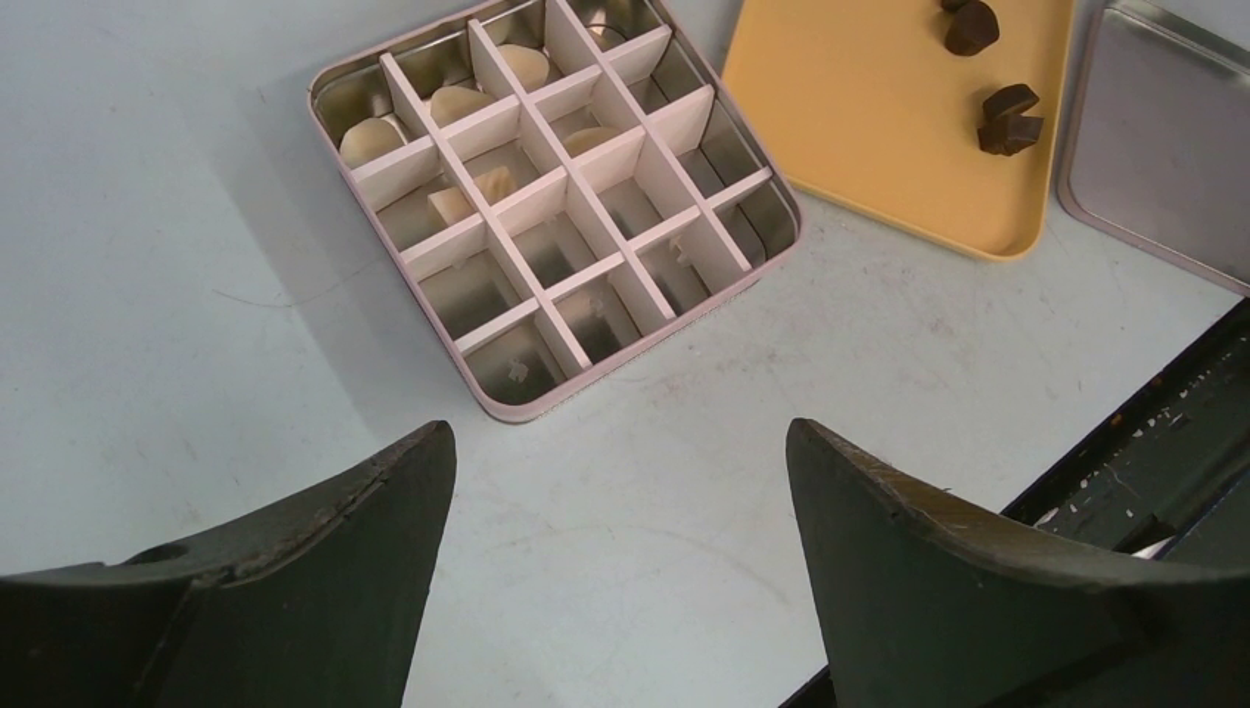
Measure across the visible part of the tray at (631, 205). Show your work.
Actual size ≈ 18.7 cm
Edges: (396, 264), (711, 72)
Apparent size = √((711 − 396)² + (264 − 72)²) = 369 px
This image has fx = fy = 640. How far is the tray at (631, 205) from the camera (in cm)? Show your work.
Depth = focal length × actual size ÷ apparent size = 640 × 18.7 ÷ 369 = 32.4 cm
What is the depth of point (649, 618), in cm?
31.7
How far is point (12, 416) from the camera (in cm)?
28.5
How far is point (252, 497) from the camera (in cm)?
29.6
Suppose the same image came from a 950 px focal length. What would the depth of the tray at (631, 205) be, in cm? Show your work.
Depth = focal length × actual size ÷ apparent size = 950 × 18.7 ÷ 369 = 48.1 cm
